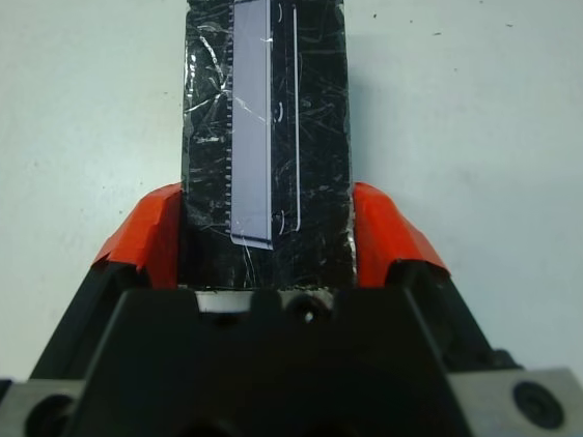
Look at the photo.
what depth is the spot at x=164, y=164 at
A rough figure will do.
13cm.
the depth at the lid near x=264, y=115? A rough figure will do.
11cm.
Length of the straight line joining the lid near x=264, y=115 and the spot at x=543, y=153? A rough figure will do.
12cm.
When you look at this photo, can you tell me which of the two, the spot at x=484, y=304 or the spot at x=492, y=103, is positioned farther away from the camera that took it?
The spot at x=492, y=103.
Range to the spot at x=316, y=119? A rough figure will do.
11cm.
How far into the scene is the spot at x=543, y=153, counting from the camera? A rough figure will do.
14cm.
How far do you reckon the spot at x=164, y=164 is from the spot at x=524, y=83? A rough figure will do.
17cm.
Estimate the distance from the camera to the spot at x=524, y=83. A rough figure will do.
15cm.
